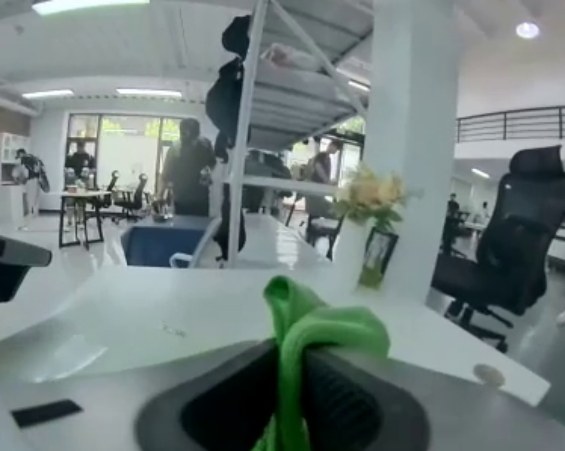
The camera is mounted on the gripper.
In this photo, of the surface at (407, 133) and the surface at (86, 270), the one closer to the camera is the surface at (407, 133).
Along the camera's viewing axis, the surface at (405, 83) is 58.0 cm out.
From where the picture was taken, the surface at (502, 261) is about 91.0 cm away.
Relative to the camera, the surface at (484, 249) sits at a depth of 103.5 cm.
The z-distance from the camera to the surface at (304, 270) is 68.5 cm.
The surface at (370, 299) is at a depth of 52.3 cm.
